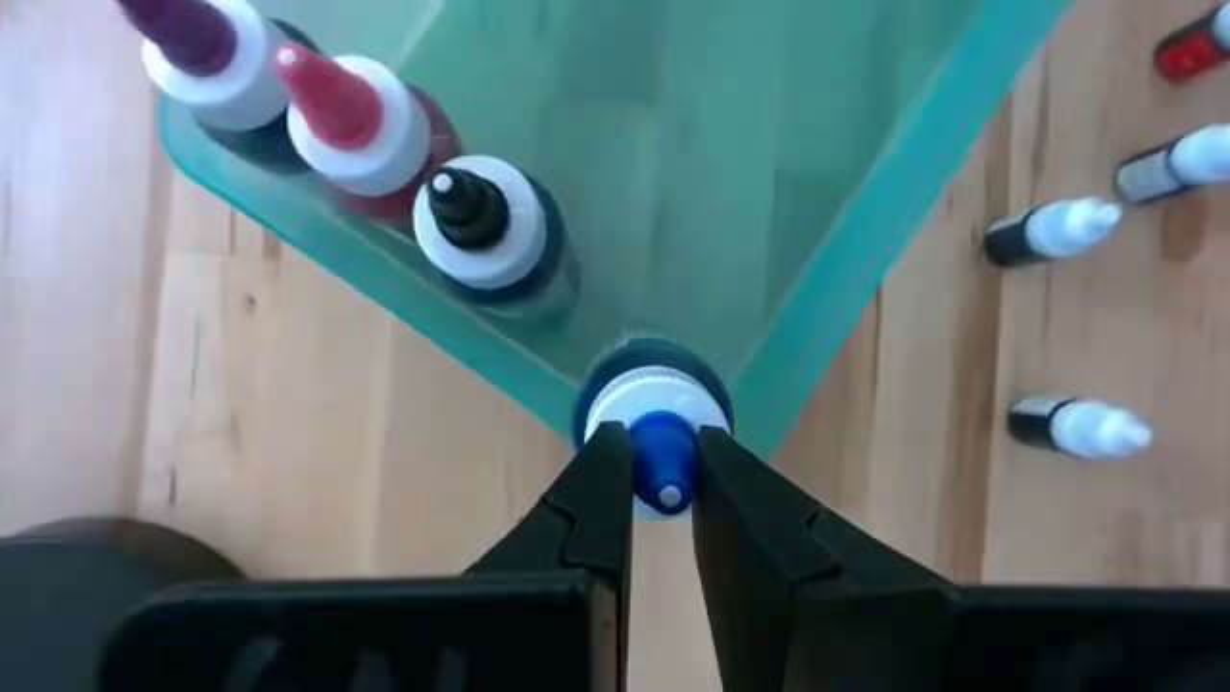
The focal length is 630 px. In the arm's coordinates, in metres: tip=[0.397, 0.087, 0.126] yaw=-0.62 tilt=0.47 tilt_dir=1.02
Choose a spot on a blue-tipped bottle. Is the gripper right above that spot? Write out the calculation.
Blue-tipped bottle: at (658, 421)
Where the gripper would land: (676, 460)
Error right in the picture ≈ -0.002 m
Error up in the picture ≈ 0.007 m
Picture right, in the arm's axes = (cos(yaw), sin(yaw)) = (cos(-0.62), sin(-0.62)) = (0.814, -0.581)
Picture up, in the arm's axes = (-sin(yaw), cos(yaw)) = (0.581, 0.814)
Move = error right * picture right + error up * picture up = -0.002 * (0.814, -0.581) + 0.007 * (0.581, 0.814) = (0.002, 0.007) m
Target = tip + move = (0.397, 0.087) + (0.002, 0.007) = (0.399, 0.094) m
Length of the move = sqrt(0.002^2 + 0.007^2) = 0.007 m
Lined up (within 0.02 m)? 0.007 < 0.02, so yes
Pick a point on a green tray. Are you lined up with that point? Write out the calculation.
Green tray: at (769, 175)
Where the gripper would land: (676, 460)
Error right in the picture ≈ 0.042 m
Error up in the picture ≈ 0.099 m
Picture right, in the arm's axes = (cos(yaw), sin(yaw)) = (cos(-0.62), sin(-0.62)) = (0.814, -0.581)
Picture up, in the arm's axes = (-sin(yaw), cos(yaw)) = (0.581, 0.814)
Move = error right * picture right + error up * picture up = 0.042 * (0.814, -0.581) + 0.099 * (0.581, 0.814) = (0.092, 0.056) m
Target = tip + move = (0.397, 0.087) + (0.092, 0.056) = (0.489, 0.143) m
Length of the move = sqrt(0.092^2 + 0.056^2) = 0.108 m
Lined up (within 0.02 m)? 0.108 >= 0.02, so no
